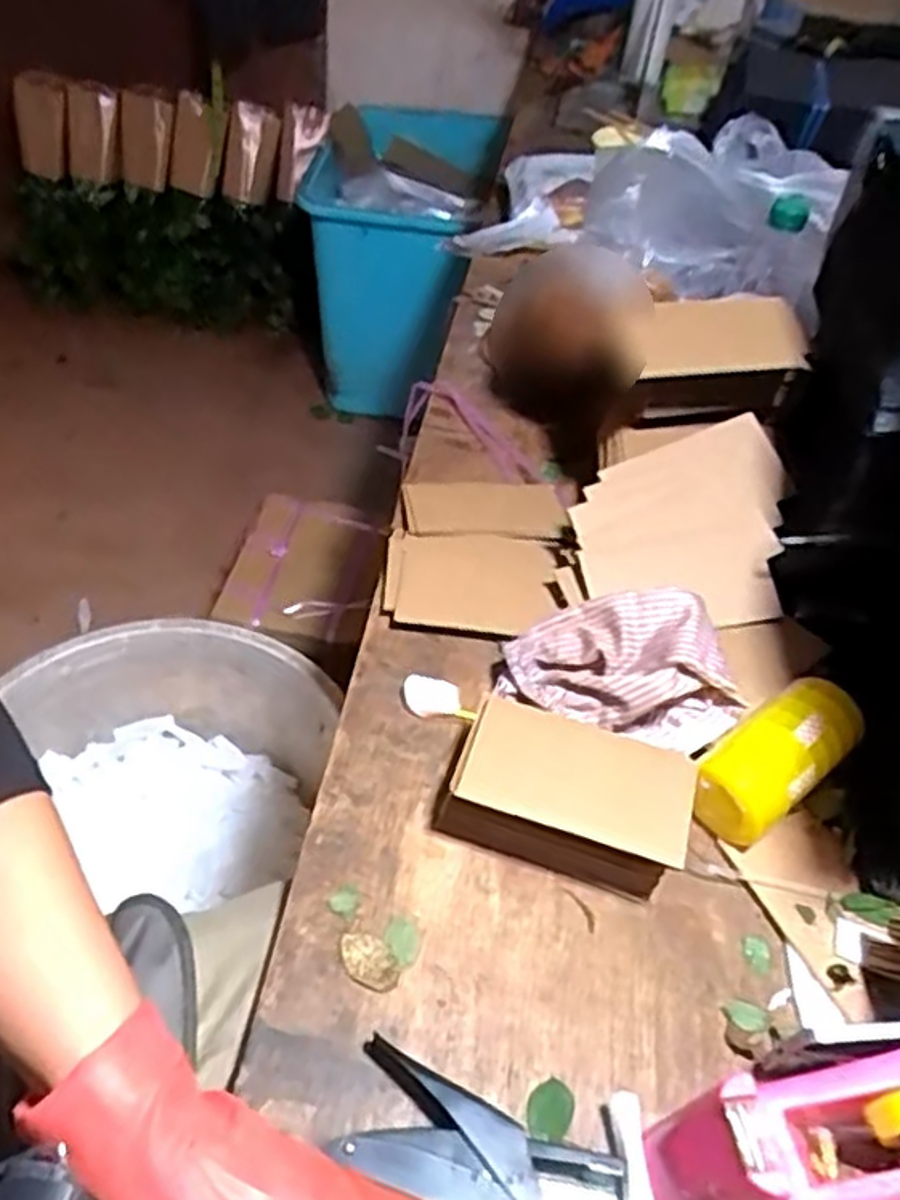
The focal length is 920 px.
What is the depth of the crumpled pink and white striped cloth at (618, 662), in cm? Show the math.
Opposite edges: (505, 644), (738, 719)
Real size ≈ 17.3 cm
Size in pixels = √((738 − 505)² + (719 − 644)²) = 245 px
Depth = focal length × real size ÷ size in pixels = 920 × 17.3 ÷ 245 = 65.0 cm
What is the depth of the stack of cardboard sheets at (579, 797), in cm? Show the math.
Opposite edges: (449, 769), (687, 844)
Real size ≈ 16.3 cm
Size in pixels = √((687 − 449)² + (844 − 769)²) = 250 px
Depth = focal length × real size ÷ size in pixels = 920 × 16.3 ÷ 250 = 60.0 cm
